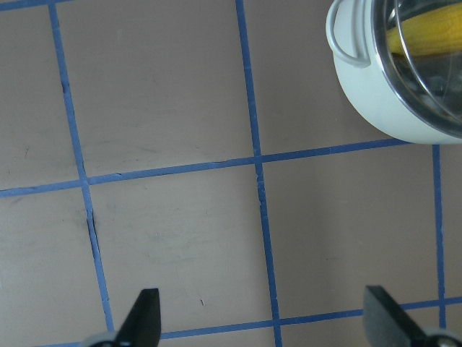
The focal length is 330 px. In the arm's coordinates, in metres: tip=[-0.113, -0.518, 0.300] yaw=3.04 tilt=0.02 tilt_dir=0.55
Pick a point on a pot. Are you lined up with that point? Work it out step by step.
Pot: at (382, 100)
Going straight down, the gripper lands at: (245, 191)
Error right in the image ≈ 0.139 m
Error up in the image ≈ 0.110 m
Image right, in the arm's axes = (cos(yaw), sin(yaw)) = (cos(3.04), sin(3.04)) = (-0.995, 0.101)
Image up, in the arm's axes = (-sin(yaw), cos(yaw)) = (-0.101, -0.995)
Move = error right × image right + error up × image up = 0.139 × (-0.995, 0.101) + 0.110 × (-0.101, -0.995) = (-0.149, -0.095) m
New position = tip + move = (-0.113, -0.518) + (-0.149, -0.095) = (-0.262, -0.613) m
Length of the move = √((-0.149)² + (-0.095)²) = 0.177 m
Lined up (within 0.02 m)? 0.177 ≥ 0.02, so no
